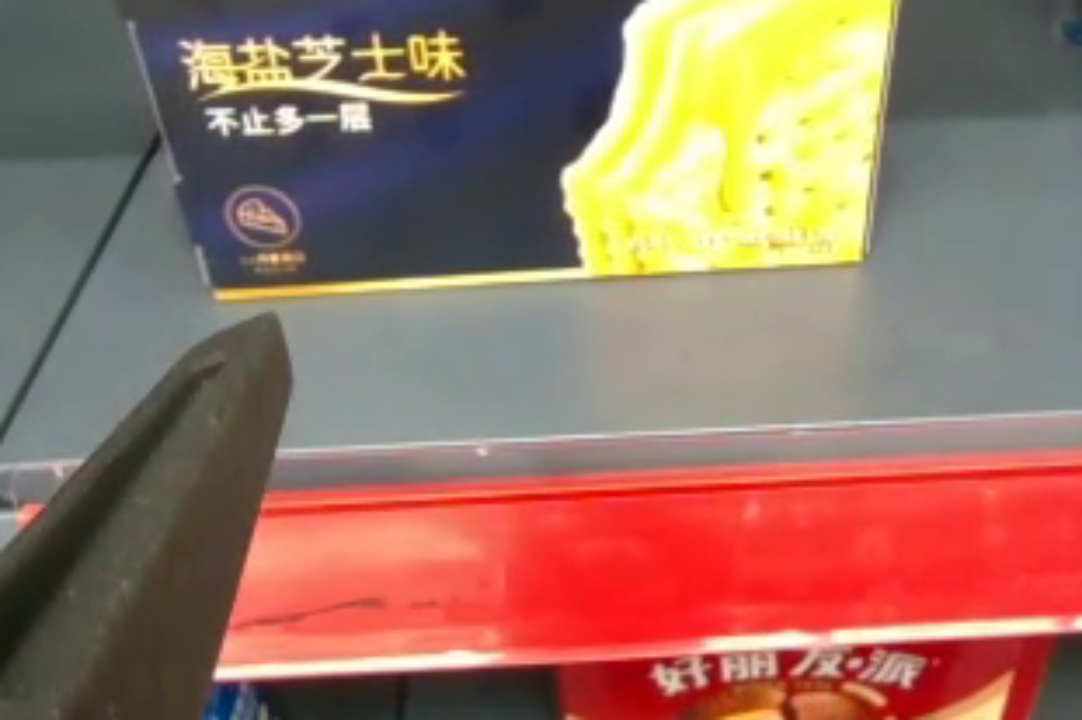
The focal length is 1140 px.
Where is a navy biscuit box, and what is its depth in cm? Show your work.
Pixel: (506, 5)
Endpoints: (141, 48), (892, 17)
Size in the image = √((892 − 141)² + (48 − 17)²) = 752 px
Actual size ≈ 16.7 cm
Depth = focal length × actual size / size in the image = 1140 × 16.7 / 752 = 25.3 cm
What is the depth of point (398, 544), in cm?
23.7
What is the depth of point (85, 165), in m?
0.329
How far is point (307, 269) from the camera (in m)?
0.279
